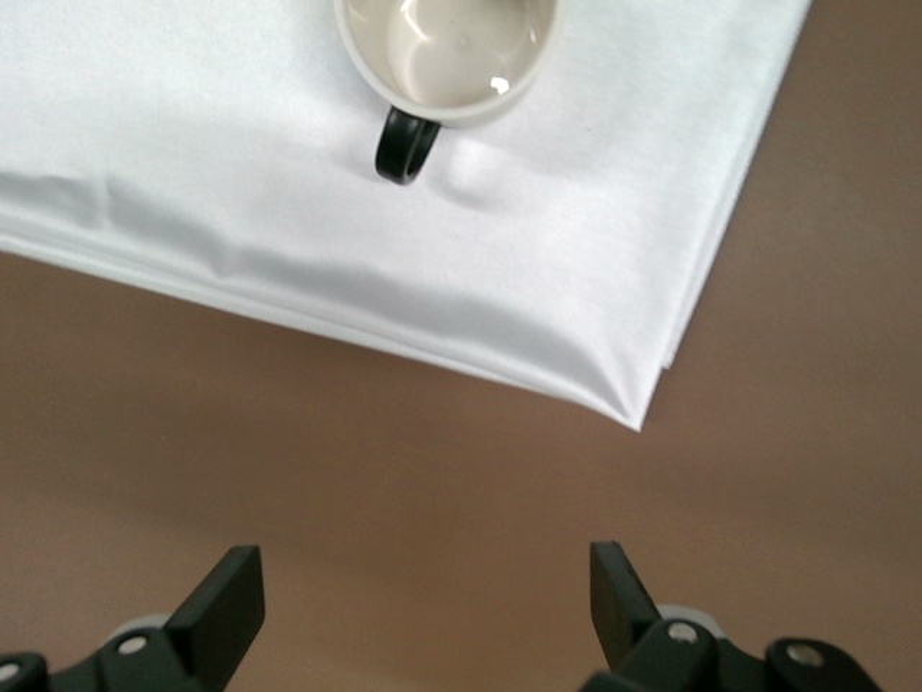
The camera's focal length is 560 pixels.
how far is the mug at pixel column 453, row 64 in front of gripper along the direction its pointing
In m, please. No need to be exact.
Approximately 0.16 metres.
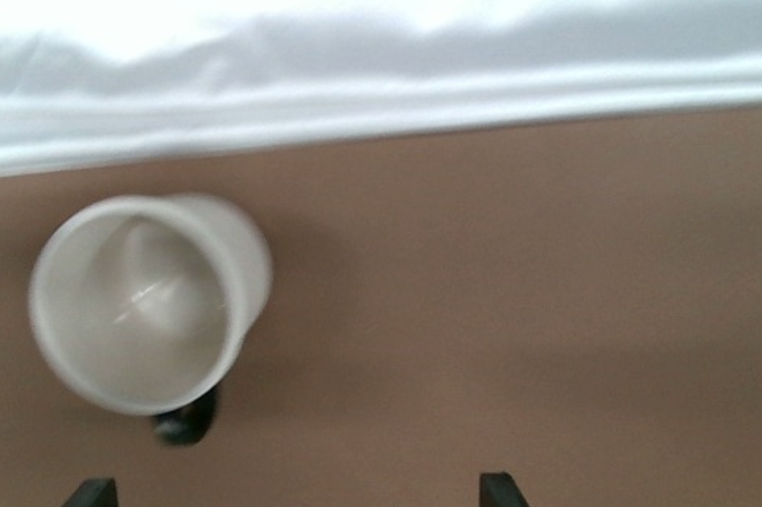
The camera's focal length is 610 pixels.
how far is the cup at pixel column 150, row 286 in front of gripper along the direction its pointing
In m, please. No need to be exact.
Approximately 0.18 metres.
